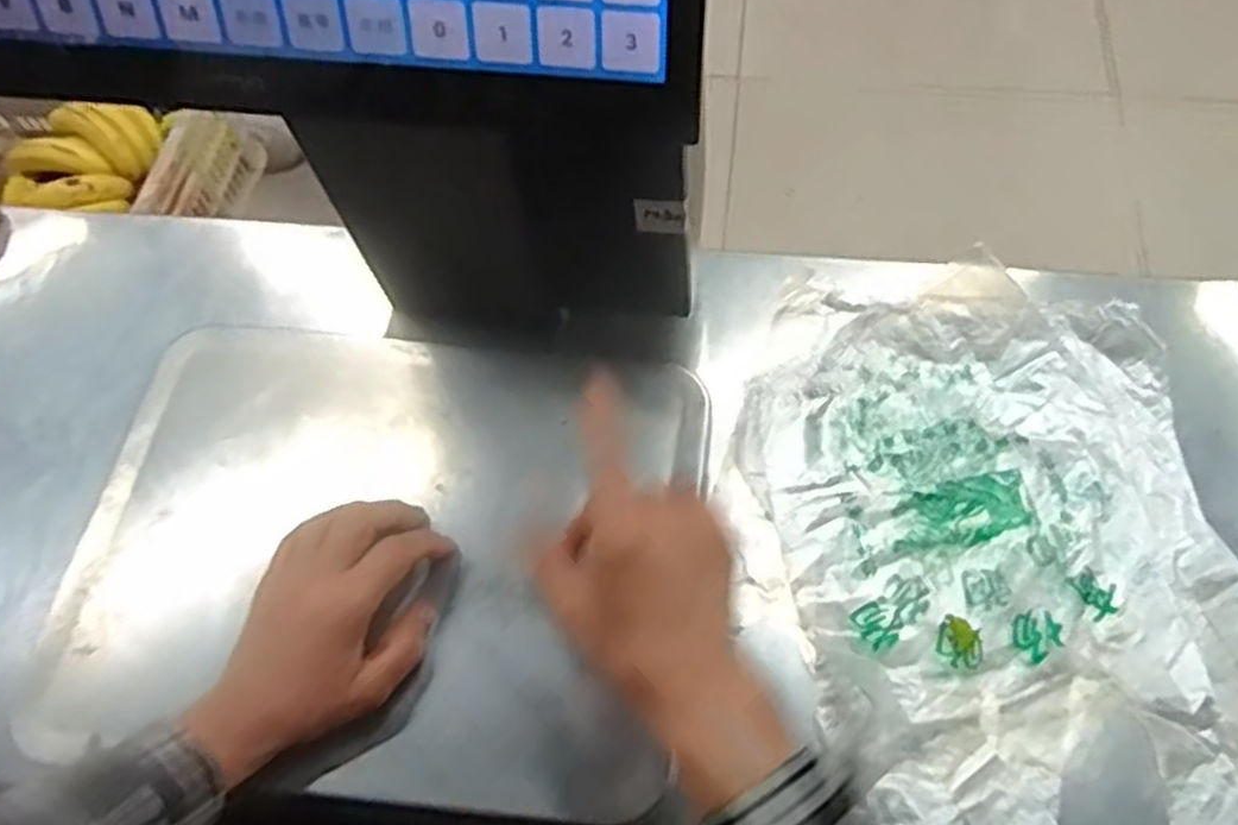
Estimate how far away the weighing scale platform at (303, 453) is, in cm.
58.4
